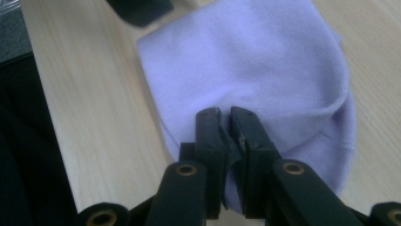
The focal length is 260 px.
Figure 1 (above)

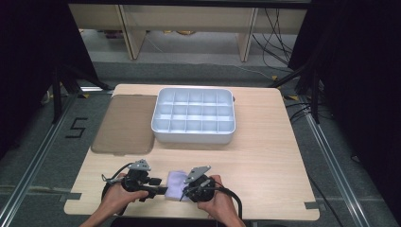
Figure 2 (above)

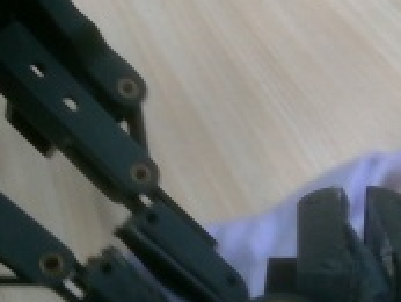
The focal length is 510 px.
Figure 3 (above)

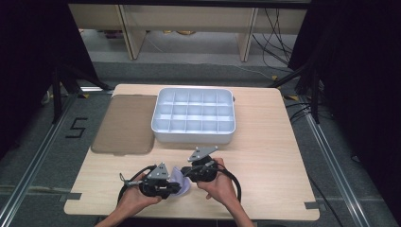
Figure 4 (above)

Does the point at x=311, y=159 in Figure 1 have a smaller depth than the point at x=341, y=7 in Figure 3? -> yes
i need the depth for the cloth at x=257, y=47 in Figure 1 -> 11.2 cm
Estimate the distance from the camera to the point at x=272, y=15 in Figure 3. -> 24.1 cm
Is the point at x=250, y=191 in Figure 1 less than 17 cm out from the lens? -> yes
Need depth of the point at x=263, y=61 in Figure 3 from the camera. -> 22.6 cm
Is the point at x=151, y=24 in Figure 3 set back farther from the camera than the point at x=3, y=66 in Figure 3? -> yes
